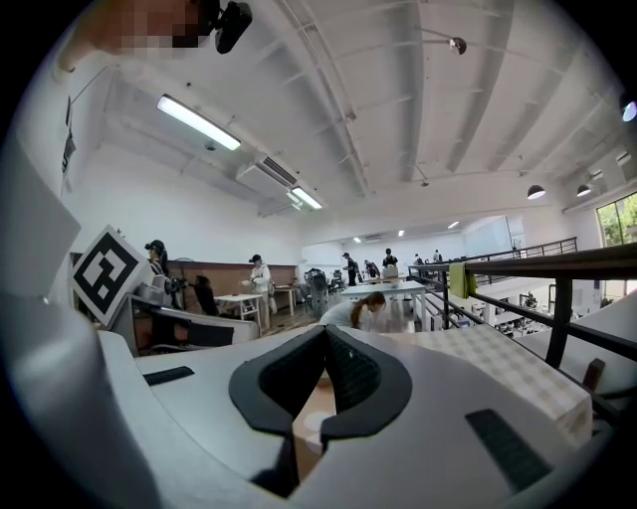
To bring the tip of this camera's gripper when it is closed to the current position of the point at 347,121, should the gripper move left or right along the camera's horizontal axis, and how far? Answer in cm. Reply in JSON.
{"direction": "right", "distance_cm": 34.9}

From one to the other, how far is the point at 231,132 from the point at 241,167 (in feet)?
2.015

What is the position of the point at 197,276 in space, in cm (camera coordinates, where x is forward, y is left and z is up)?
(178.8, 186.9, -33.3)

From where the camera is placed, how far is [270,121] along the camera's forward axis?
1804 millimetres

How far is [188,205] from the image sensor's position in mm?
2168

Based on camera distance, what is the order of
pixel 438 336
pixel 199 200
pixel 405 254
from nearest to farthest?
pixel 438 336, pixel 199 200, pixel 405 254

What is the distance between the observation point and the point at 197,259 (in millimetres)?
2313

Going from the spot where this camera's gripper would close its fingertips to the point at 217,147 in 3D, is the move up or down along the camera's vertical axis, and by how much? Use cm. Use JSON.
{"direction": "up", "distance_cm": 182.1}

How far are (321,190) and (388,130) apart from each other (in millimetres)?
2257

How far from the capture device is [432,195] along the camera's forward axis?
3.688 m

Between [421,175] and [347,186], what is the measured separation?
2168 mm

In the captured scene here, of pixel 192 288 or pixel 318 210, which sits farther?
pixel 318 210

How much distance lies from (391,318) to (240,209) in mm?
4170

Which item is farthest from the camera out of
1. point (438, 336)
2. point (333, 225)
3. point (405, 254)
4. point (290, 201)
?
point (405, 254)

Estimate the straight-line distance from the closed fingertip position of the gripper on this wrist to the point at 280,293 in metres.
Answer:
4.538

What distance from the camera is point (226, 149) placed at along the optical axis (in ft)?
6.452

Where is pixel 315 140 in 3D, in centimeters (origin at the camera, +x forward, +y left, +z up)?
(234.7, 19.7, 206.5)

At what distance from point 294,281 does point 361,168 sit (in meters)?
3.894

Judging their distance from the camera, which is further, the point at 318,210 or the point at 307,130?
the point at 318,210

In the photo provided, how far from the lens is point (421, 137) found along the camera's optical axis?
2239 mm

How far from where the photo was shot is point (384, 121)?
2082 millimetres

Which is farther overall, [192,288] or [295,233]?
[295,233]

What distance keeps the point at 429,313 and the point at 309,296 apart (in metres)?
2.995

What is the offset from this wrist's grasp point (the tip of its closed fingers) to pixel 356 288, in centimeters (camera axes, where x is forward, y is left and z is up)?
(234.7, -52.7, -53.1)

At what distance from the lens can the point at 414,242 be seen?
5.758 metres

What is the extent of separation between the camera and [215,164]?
217.3 cm

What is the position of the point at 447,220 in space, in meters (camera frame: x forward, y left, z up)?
(3.580, -3.495, 0.977)
